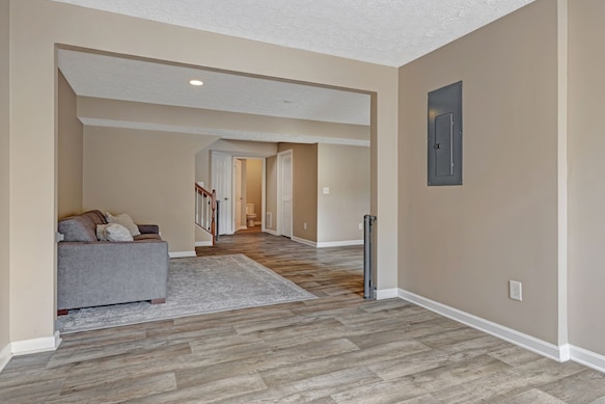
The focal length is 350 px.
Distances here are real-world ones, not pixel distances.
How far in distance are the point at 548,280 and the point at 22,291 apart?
3477mm

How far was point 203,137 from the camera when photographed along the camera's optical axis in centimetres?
593

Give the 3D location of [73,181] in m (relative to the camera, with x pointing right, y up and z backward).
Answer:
(-2.99, 0.27, -4.49)

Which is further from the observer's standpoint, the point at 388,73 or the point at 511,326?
the point at 388,73

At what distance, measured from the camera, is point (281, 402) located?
5.76ft

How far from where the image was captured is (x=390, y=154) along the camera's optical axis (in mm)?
3595

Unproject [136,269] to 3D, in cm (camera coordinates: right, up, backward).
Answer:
(-157, -64, -326)

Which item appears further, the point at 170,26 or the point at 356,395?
the point at 170,26

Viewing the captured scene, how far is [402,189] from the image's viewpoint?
3582 millimetres

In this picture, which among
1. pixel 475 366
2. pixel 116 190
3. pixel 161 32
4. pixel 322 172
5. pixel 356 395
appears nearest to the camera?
pixel 356 395

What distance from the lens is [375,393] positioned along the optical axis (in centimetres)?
184

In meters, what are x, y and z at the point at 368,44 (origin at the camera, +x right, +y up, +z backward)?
(0.57, 1.36, -3.02)

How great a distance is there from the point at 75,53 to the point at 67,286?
212 centimetres

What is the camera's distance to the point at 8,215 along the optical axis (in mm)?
2232

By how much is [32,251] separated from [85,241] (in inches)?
35.4

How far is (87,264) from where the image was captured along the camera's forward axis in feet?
10.0

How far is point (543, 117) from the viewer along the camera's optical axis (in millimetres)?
2310

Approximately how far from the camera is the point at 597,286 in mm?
2135

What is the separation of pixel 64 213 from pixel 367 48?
382 centimetres

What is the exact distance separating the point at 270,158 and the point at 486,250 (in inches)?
285

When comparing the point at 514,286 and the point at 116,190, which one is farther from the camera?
the point at 116,190

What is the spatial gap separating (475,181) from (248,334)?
2.15 meters

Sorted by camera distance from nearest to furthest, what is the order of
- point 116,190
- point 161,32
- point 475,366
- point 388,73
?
1. point 475,366
2. point 161,32
3. point 388,73
4. point 116,190
